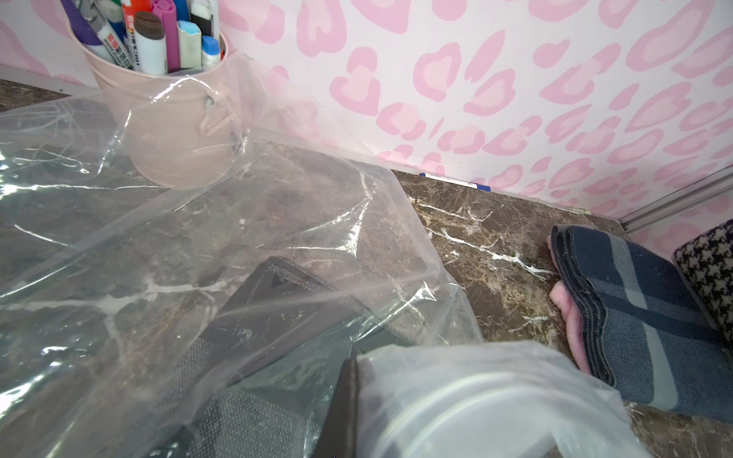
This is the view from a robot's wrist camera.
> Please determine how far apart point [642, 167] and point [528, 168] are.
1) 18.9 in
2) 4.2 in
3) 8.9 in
3
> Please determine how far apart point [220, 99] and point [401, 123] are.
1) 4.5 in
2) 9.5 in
2
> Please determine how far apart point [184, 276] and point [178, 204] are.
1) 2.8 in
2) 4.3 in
1
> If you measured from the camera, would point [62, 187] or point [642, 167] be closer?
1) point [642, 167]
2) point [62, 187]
2
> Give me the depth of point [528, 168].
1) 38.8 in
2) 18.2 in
2
